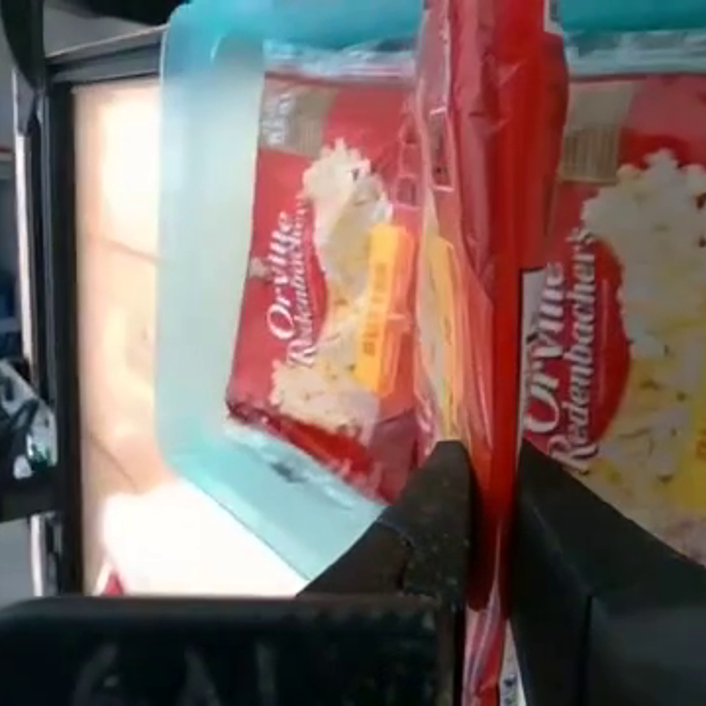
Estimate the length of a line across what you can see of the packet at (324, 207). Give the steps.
True size ~ 15.6 cm
Edge pixels: (320, 462), (328, 52)
Size in the image = sqrt((328 - 320)**2 + (462 - 52)**2) = 410 px
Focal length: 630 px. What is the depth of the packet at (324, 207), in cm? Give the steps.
Distance from the camera = focal length * true size / size in the image = 630 * 15.6 / 410 = 24.0 cm
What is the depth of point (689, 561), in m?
0.064
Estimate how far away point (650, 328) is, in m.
0.167
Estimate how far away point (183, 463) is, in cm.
27.4
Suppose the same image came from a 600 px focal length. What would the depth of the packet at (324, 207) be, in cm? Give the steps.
Distance from the camera = focal length * true size / size in the image = 600 * 15.6 / 410 = 22.8 cm
